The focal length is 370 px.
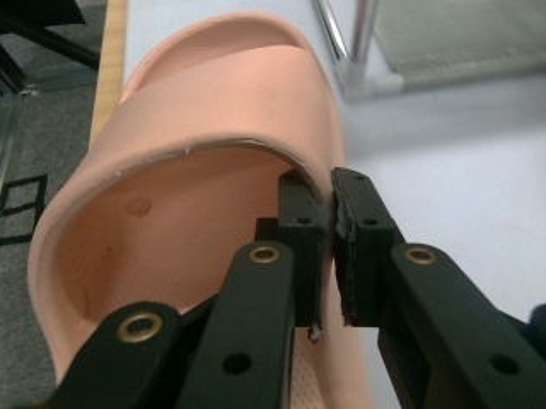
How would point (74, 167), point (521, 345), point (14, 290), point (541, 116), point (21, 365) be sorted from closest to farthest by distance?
point (521, 345), point (541, 116), point (21, 365), point (14, 290), point (74, 167)

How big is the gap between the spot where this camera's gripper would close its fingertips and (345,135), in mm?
109

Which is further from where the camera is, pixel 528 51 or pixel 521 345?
pixel 528 51

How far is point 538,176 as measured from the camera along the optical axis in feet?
0.611

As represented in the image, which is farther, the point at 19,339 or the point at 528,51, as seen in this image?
the point at 19,339

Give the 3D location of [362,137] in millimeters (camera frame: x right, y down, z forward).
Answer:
(51, -38, 208)

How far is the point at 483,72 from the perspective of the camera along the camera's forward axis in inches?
8.61

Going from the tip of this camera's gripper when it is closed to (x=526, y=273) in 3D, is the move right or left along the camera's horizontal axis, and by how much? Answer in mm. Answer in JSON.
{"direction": "right", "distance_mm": 99}

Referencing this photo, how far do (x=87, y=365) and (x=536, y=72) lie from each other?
0.914ft

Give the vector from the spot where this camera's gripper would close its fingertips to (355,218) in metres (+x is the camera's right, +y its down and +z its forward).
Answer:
(0.002, 0.001, -0.028)

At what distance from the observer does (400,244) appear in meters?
0.077

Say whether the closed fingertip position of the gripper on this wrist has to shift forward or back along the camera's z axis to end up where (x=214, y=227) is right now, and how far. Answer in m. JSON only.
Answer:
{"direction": "forward", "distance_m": 0.048}

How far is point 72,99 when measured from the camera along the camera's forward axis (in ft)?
4.097

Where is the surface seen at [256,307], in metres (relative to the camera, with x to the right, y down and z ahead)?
(-0.003, 0.017, 0.061)

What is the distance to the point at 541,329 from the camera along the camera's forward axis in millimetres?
55

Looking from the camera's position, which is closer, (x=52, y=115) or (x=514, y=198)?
(x=514, y=198)

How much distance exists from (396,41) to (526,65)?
8.2cm

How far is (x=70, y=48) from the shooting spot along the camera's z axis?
121.7 cm

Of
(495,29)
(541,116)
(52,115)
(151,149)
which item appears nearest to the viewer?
(151,149)

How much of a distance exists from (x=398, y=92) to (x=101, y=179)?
7.32 inches

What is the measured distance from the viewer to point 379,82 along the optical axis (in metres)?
0.218

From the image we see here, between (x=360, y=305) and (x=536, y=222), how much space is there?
0.469 ft

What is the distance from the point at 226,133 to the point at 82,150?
118.5cm

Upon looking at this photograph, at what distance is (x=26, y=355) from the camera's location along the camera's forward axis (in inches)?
33.41

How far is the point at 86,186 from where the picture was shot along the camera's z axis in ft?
0.309

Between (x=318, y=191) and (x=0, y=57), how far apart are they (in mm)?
1483

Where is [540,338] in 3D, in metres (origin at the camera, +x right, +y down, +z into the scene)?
(0.042, 0.021, 0.055)
